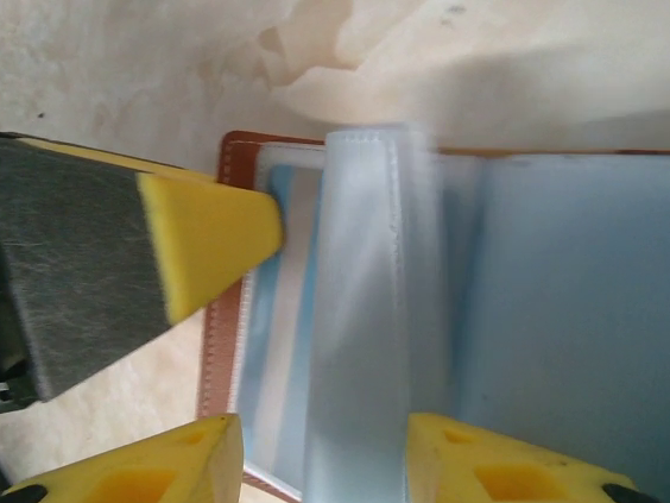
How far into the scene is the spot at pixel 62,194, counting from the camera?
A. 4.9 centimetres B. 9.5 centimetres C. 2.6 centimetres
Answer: B.
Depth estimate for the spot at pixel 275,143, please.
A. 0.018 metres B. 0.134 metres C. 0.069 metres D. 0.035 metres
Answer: B.
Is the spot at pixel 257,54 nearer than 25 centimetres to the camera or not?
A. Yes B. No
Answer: A.
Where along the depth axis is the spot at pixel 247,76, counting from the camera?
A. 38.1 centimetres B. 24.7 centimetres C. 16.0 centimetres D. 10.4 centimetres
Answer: C.
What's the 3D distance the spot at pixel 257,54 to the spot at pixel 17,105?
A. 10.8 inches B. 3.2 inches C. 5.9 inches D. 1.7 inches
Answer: A.
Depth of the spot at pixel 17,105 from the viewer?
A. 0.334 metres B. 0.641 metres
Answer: A.
